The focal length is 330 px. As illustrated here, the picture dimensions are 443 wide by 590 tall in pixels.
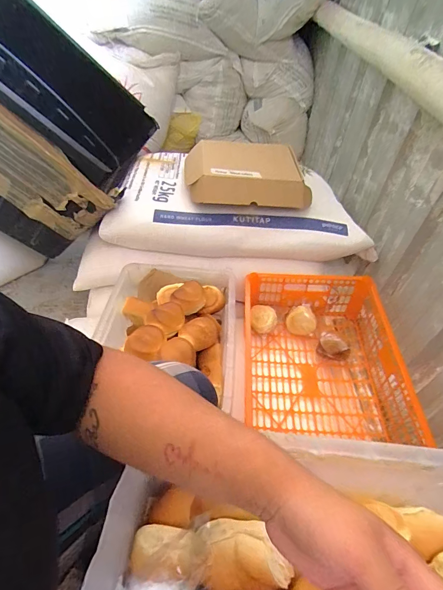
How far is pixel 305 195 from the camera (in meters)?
0.838

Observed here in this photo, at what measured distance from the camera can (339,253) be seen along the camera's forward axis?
2.846 ft

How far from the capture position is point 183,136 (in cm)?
150.5

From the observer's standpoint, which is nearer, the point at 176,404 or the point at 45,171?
the point at 176,404

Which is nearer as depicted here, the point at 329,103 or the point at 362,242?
the point at 362,242

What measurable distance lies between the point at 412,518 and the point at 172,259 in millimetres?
719

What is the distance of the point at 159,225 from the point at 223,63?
965 mm

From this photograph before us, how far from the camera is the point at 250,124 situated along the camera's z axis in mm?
1491

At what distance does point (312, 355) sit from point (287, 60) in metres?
1.254

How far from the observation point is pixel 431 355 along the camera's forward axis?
2.291 feet

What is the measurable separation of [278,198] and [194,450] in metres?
0.716

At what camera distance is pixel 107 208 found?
79.5 centimetres

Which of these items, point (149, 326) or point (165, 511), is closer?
point (165, 511)

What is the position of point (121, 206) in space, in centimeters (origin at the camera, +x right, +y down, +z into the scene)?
(-25.3, -22.5, 82.8)

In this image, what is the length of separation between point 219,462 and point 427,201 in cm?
71.7

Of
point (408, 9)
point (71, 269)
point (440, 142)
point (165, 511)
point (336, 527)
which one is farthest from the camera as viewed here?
point (71, 269)

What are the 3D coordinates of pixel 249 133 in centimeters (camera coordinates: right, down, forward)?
(12.9, -75.2, 152.2)

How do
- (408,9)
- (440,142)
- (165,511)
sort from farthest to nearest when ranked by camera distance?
1. (408,9)
2. (440,142)
3. (165,511)

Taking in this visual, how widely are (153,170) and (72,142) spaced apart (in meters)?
0.296

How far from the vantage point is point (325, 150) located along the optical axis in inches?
50.29

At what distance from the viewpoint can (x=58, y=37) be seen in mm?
875

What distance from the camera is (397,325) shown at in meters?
0.797

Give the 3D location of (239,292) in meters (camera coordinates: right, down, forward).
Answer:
(0.049, -0.008, 0.905)
